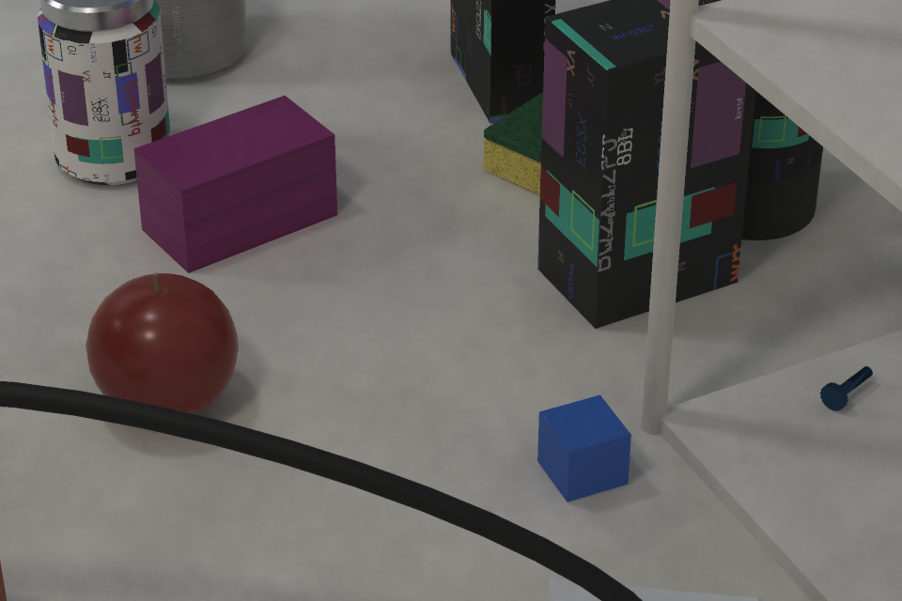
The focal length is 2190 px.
what depth is the spot at (x=160, y=151) at
(in m)
1.22

depth from camera for the bolt at (x=839, y=392)
(in m)
1.10

distance from camera to the block at (x=236, y=182) in m?
1.21

Say the depth of the spot at (x=240, y=57). (in m)
1.41

please estimate depth for the box at (x=622, y=161)
(in m)
1.12

Depth to the spot at (x=721, y=501), please. (in m)
1.07

So how far away from us is the spot at (x=125, y=126) in this picture in m?
1.26

